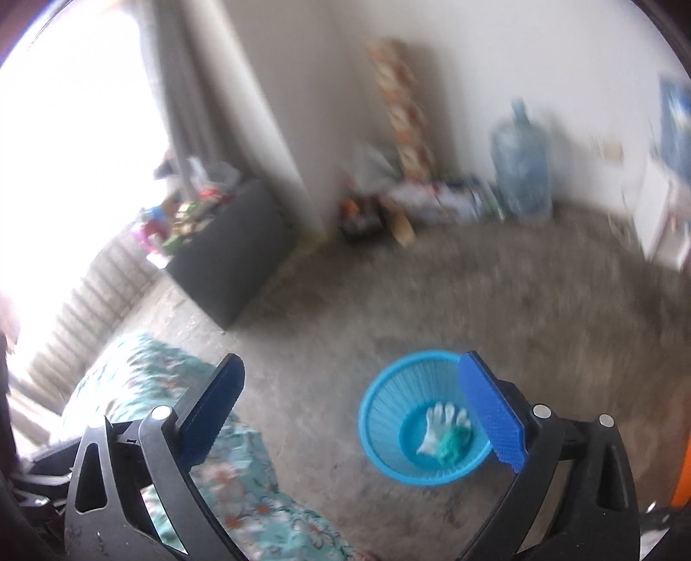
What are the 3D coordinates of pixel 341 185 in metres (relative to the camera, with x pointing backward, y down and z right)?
(-1.238, -0.484, -0.055)

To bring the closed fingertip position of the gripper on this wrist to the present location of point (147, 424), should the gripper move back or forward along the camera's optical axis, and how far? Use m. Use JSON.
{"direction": "back", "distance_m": 0.071}

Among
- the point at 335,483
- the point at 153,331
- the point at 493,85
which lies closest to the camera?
the point at 335,483

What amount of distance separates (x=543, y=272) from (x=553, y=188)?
1.744 ft

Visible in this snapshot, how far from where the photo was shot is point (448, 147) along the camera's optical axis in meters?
1.142

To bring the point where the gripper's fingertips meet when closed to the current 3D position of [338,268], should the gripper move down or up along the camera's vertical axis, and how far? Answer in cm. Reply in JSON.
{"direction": "up", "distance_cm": 10.1}

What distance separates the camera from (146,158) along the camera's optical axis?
135.3 centimetres

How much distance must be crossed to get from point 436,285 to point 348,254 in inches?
16.54

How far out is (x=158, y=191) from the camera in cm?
110.3

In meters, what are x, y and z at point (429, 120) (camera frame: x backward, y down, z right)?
(-1.086, -0.802, 0.376)

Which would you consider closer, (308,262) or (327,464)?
(327,464)

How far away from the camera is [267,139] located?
999 millimetres

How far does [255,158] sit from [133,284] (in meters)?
1.563

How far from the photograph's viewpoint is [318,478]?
565 millimetres

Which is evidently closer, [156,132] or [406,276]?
[406,276]

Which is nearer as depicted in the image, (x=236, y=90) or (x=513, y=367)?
(x=513, y=367)

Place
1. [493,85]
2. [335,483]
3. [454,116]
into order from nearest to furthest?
[335,483] → [493,85] → [454,116]

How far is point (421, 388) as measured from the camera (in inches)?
22.73

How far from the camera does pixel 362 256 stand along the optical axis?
3.605 feet

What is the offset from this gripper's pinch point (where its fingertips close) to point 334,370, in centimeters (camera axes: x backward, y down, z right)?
(-65.5, 22.8, -5.7)

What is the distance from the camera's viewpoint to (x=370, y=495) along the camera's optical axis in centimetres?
50.0

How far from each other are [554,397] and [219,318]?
121.1 centimetres

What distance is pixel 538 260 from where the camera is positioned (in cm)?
78.9

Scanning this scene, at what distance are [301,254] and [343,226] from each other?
26.3 cm

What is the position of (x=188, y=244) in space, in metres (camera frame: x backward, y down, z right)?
(-0.854, -0.149, -0.616)

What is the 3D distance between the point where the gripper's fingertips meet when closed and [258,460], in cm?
35.0

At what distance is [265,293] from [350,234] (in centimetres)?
45.7
